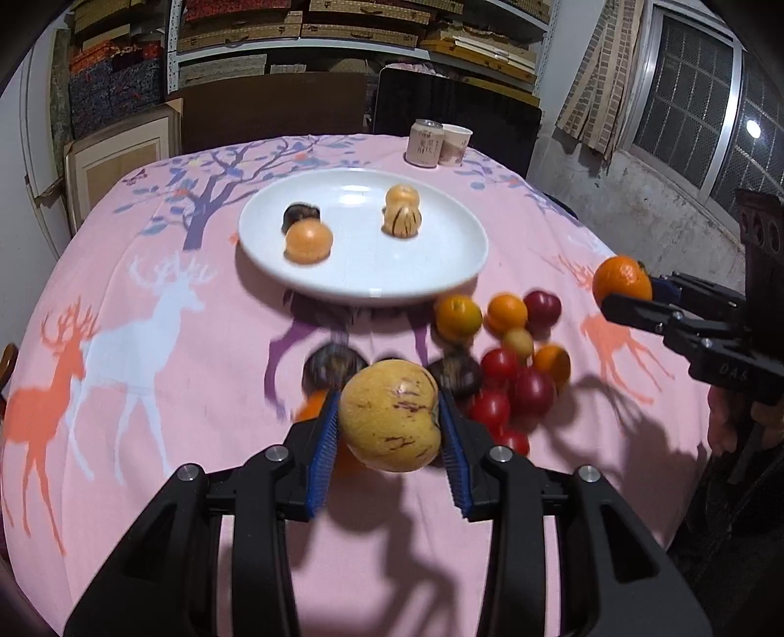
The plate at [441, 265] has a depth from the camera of 30 centimetres.
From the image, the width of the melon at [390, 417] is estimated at 4 centimetres.
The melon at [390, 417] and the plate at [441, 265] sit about 23 centimetres from each other.
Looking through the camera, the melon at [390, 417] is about 9 centimetres away.
